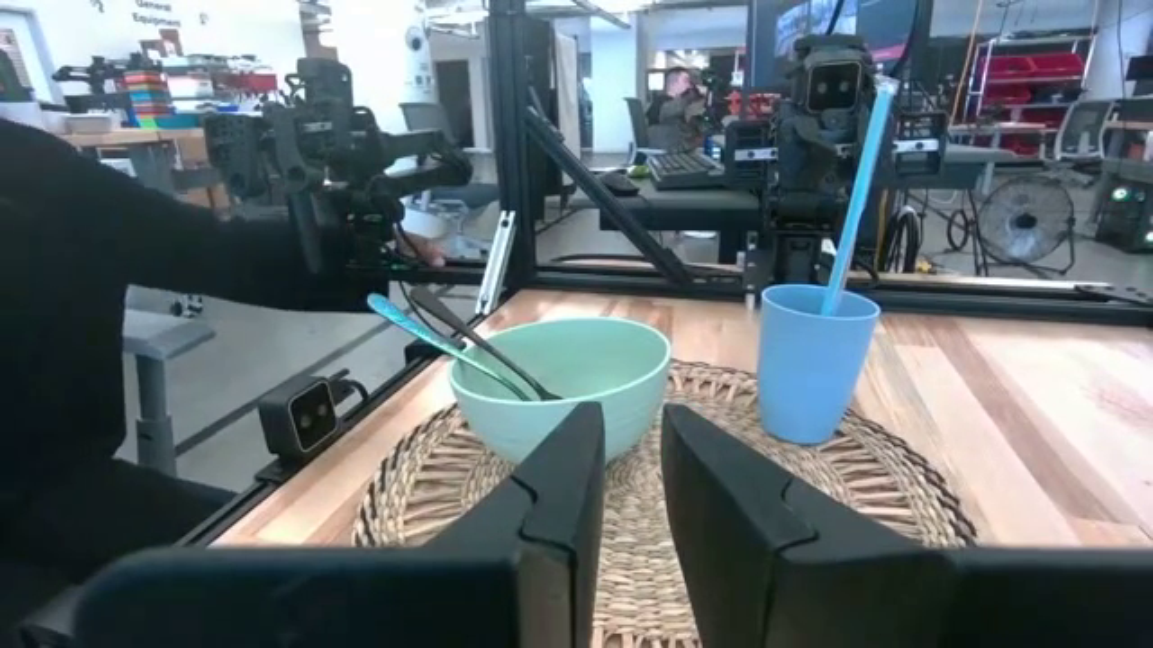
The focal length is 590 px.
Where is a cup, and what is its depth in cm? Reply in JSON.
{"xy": [815, 344], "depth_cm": 38.9}
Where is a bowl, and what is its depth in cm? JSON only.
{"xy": [599, 359], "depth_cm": 45.5}
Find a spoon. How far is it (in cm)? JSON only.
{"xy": [382, 306], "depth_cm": 41.1}
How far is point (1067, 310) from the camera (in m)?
0.673
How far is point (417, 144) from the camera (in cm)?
62.9
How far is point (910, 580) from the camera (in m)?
0.040
